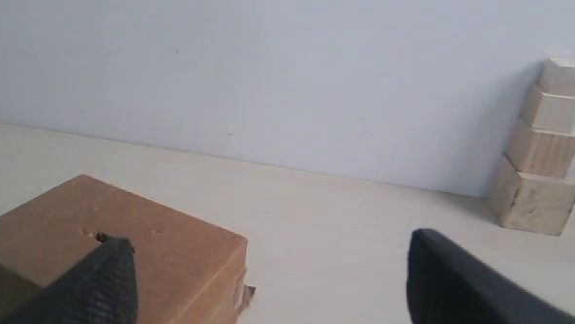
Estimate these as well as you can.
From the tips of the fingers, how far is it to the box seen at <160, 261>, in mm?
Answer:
282 mm
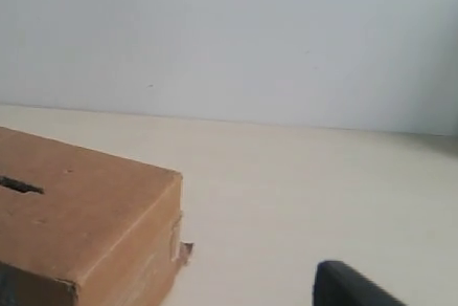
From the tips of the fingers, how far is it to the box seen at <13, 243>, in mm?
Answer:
189 mm
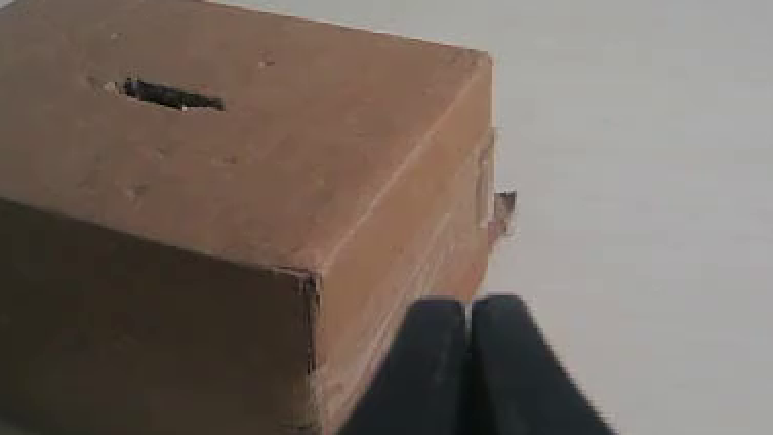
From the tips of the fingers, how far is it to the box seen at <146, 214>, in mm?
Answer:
188 mm
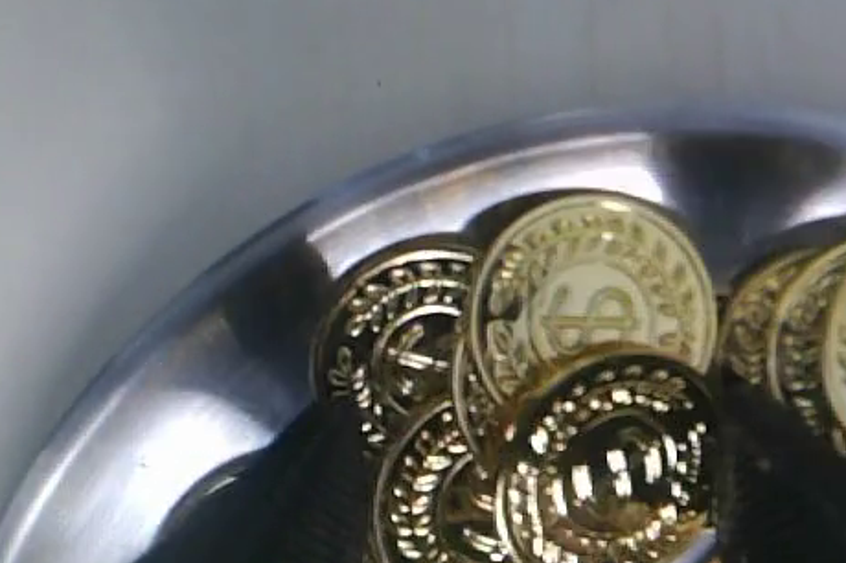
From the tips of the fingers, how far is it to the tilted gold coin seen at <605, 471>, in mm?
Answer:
10 mm
